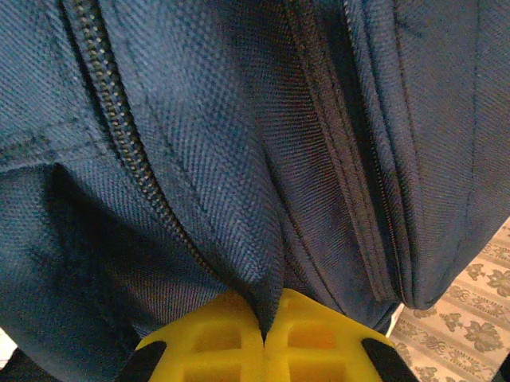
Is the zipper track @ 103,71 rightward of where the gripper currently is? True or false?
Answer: False.
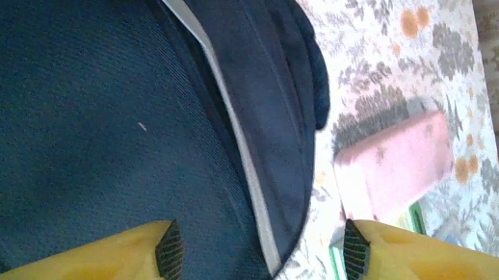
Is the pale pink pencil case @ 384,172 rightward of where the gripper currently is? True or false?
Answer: True.
